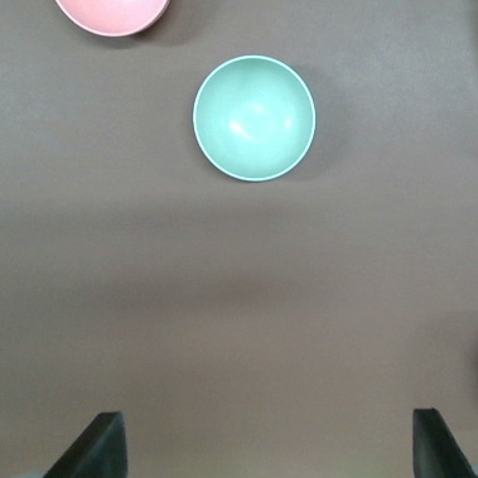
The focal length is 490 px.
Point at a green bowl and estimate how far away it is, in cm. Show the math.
Pixel: (254, 105)
Edge pixels: (254, 56), (254, 180)
Apparent size = 180 − 56 = 124 px
Real size ≈ 13.9 cm
Depth = focal length × real size ÷ apparent size = 490 × 13.9 ÷ 124 = 54.9 cm
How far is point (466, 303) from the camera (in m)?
0.637
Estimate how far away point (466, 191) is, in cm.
60.4
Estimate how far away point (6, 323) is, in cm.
65.7
